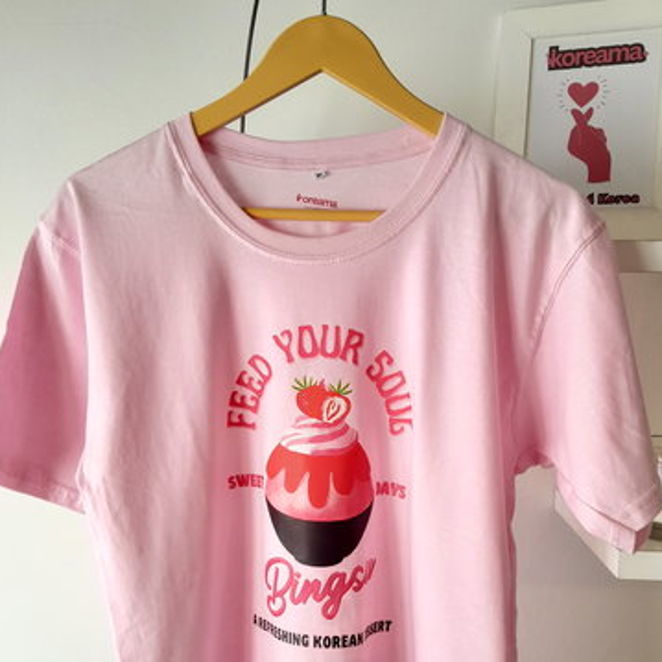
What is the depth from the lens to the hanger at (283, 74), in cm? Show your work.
Opposite edges: (247, 212), (398, 78)
Real span across the line of sight ≈ 16.6 cm
Span in pixels = √((398 − 247)² + (212 − 78)²) = 202 px
Focal length ≈ 740 px
Distance from the camera = focal length × real span ÷ span in pixels = 740 × 16.6 ÷ 202 = 60.8 cm
